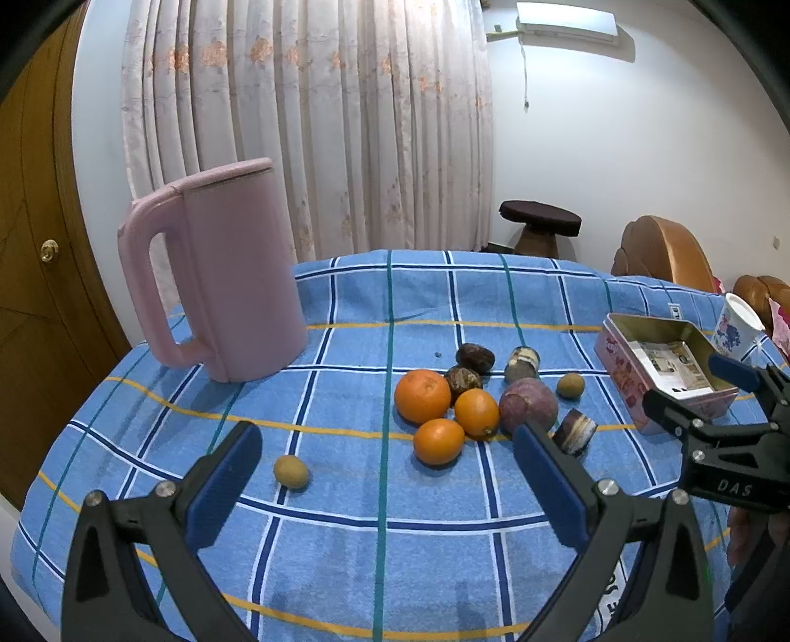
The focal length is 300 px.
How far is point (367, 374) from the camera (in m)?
0.296
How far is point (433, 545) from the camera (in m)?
0.159
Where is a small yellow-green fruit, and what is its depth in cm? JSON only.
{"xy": [292, 473], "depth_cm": 19.1}
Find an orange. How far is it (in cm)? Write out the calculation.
Location: (423, 391)
Edge pixels: (395, 405), (449, 385)
Size in the image = √((449 − 395)² + (405 − 385)²) = 58 px
Physical size ≈ 4.6 cm
Depth = focal length × physical size / size in the image = 300 × 4.6 / 58 = 23.8 cm
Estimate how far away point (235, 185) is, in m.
0.201
